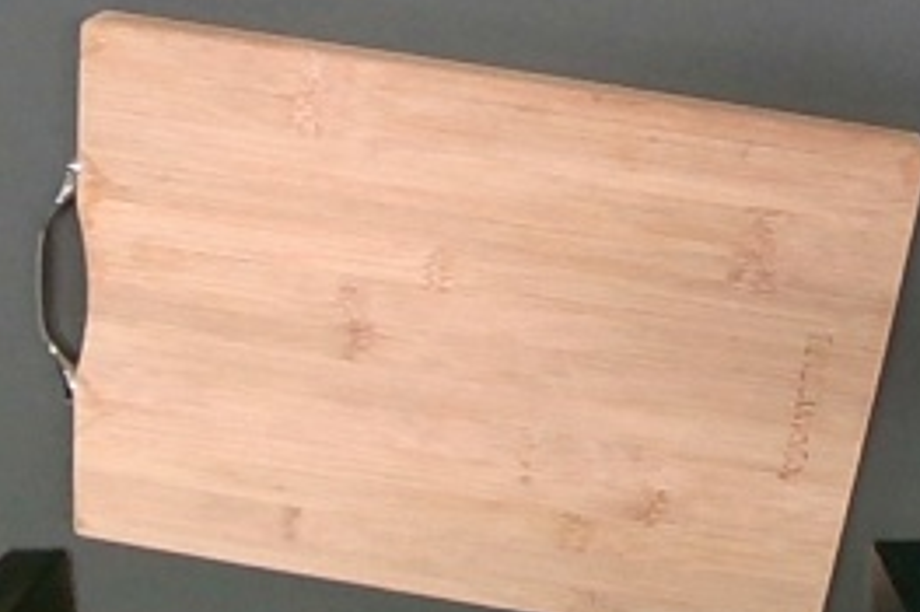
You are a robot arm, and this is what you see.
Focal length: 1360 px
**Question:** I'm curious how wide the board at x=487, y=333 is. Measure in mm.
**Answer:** The board at x=487, y=333: about 329 millimeters.

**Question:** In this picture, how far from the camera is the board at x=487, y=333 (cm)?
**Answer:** The board at x=487, y=333 sits about 55.4 centimeters away.

